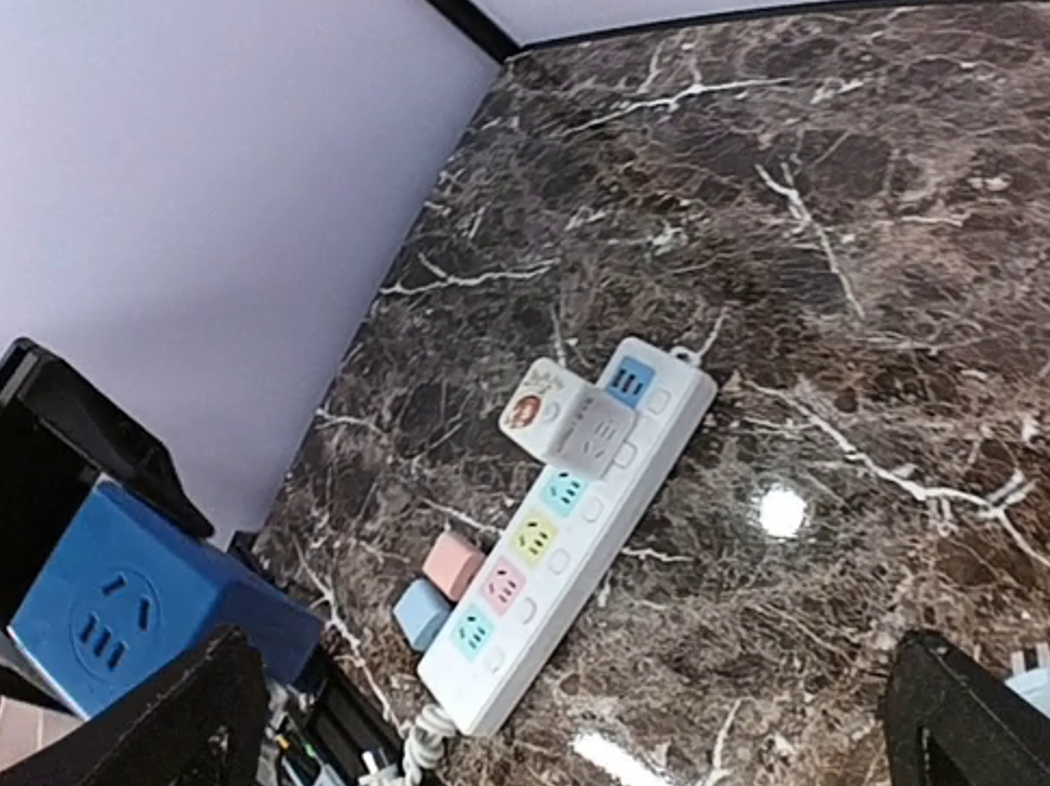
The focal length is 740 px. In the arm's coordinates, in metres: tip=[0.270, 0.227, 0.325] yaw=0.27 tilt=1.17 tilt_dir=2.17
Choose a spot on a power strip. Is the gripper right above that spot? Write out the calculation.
Power strip: at (555, 553)
Spot straight below the gripper: (970, 700)
Offset right in the picture ≈ -0.244 m
Offset up in the picture ≈ 0.129 m
Picture right, in the arm's axes = (cos(yaw), sin(yaw)) = (cos(0.27), sin(0.27)) = (0.964, 0.267)
Picture up, in the arm's axes = (-sin(yaw), cos(yaw)) = (-0.267, 0.964)
Move = offset right * picture right + offset up * picture up = -0.244 * (0.964, 0.267) + 0.129 * (-0.267, 0.964) = (-0.270, 0.059) m
Goal = tip + move = (0.270, 0.227) + (-0.270, 0.059) = (0.000, 0.286) m
Length of the move = sqrt((-0.270)^2 + 0.059^2) = 0.276 m
Lined up (within 0.02 m)? 0.276 >= 0.02, so no
